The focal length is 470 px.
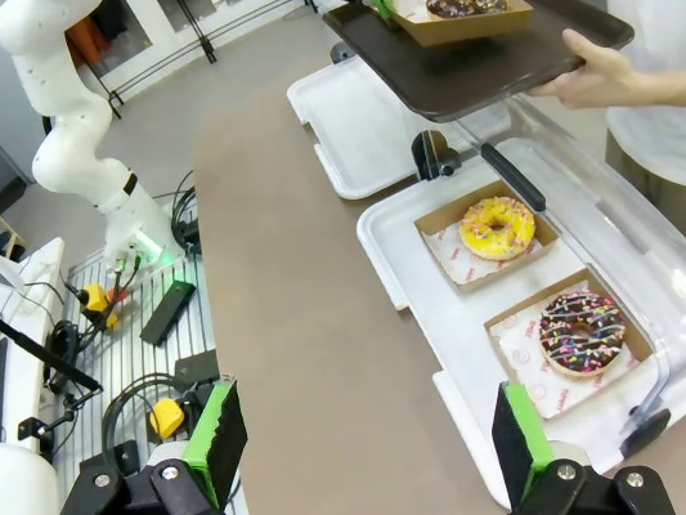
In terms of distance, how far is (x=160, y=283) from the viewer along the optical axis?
0.989 m

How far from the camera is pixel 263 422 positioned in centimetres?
53.8

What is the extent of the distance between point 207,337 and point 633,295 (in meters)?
0.715

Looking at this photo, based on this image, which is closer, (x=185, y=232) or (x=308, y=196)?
(x=308, y=196)

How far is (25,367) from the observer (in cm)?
84.8

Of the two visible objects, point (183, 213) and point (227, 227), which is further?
point (183, 213)

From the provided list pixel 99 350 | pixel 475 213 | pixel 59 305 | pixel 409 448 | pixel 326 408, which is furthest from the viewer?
pixel 59 305

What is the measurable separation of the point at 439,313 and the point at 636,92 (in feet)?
1.108

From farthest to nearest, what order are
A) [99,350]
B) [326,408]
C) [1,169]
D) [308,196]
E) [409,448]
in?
[1,169] > [99,350] > [308,196] > [326,408] > [409,448]

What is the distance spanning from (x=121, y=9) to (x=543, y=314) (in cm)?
407.6

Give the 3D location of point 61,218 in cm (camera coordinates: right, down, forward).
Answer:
(-189.8, -27.0, 273.5)

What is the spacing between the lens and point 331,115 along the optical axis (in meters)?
0.893

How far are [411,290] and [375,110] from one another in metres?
0.426

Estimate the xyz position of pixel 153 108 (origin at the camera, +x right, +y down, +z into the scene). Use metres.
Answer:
(-1.504, -1.184, 3.370)

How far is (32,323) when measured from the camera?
0.947 meters

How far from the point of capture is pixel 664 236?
0.457 meters

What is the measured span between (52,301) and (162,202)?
0.400 meters

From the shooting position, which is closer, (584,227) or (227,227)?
(584,227)

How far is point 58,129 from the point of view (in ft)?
2.535

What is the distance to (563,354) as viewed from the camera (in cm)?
42.4

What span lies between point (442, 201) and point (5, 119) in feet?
12.680

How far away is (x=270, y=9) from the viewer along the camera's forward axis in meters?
3.710

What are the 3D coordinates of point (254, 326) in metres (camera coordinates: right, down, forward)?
(-0.124, 0.096, 0.639)
